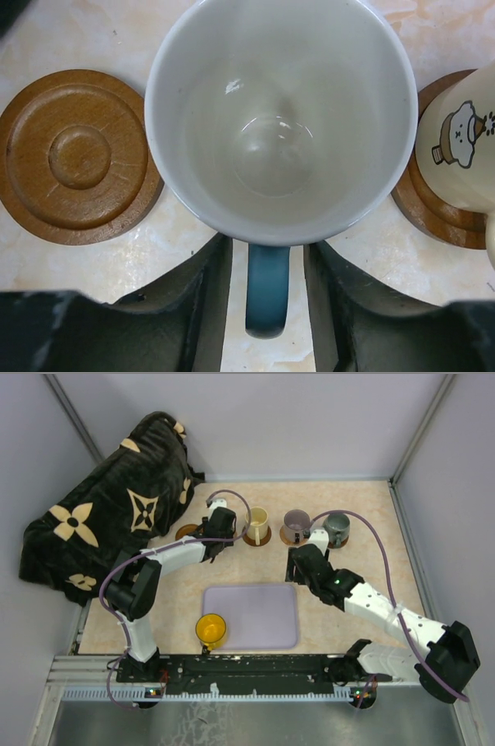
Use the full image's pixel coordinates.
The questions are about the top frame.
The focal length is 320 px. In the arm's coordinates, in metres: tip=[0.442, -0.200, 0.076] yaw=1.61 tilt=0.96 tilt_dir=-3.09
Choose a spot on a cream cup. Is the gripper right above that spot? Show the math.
Cream cup: pixel (471, 139)
Where the gripper would land: (268, 238)
Gap right in the image ≈ 0.088 m
Gap up in the image ≈ 0.043 m
Image right, in the arm's axes = (cos(yaw), sin(yaw)) = (cos(1.61), sin(1.61)) = (-0.039, 0.999)
Image up, in the arm's axes = (-sin(yaw), cos(yaw)) = (-0.999, -0.039)
Move = gap right × image right + gap up × image up = 0.088 × (-0.039, 0.999) + 0.043 × (-0.999, -0.039) = (-0.046, 0.086) m
New position = tip + move = (0.442, -0.200) + (-0.046, 0.086) = (0.396, -0.114) m
Length of the move = √((-0.046)² + 0.086²) = 0.098 m
Lined up (within 0.02 m)? 0.098 ≥ 0.02, so no
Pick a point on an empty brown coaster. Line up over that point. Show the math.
Empty brown coaster: pixel (77, 157)
Where the gripper would land: (268, 238)
Gap right in the image ≈ -0.123 m
Gap up in the image ≈ 0.051 m
Image right, in the arm's axes = (cos(yaw), sin(yaw)) = (cos(1.61), sin(1.61)) = (-0.039, 0.999)
Image up, in the arm's axes = (-sin(yaw), cos(yaw)) = (-0.999, -0.039)
Move = gap right × image right + gap up × image up = -0.123 × (-0.039, 0.999) + 0.051 × (-0.999, -0.039) = (-0.046, -0.125) m
New position = tip + move = (0.442, -0.200) + (-0.046, -0.125) = (0.396, -0.325) m
Length of the move = √((-0.046)² + (-0.125)²) = 0.133 m
Already lined up (within 0.02 m)? 0.133 ≥ 0.02, so no
